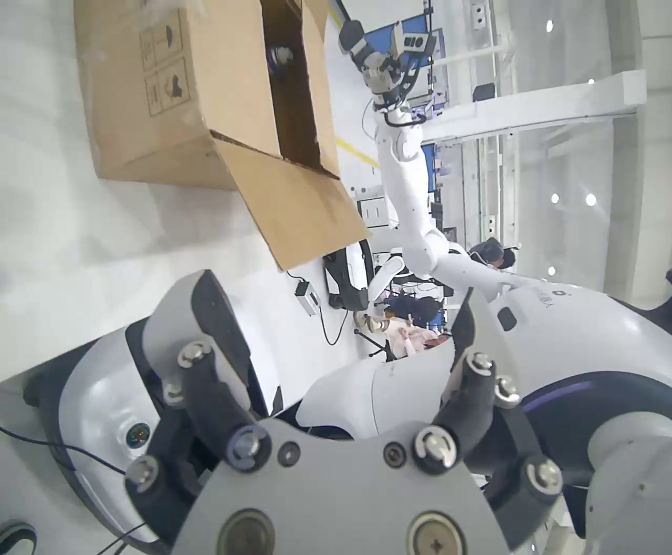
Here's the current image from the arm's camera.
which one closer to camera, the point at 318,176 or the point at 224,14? The point at 224,14
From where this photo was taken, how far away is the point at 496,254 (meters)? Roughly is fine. About 1.97 metres
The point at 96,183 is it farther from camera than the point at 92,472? No
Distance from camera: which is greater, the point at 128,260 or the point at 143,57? The point at 128,260
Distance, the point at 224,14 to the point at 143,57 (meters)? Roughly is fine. About 0.08 metres
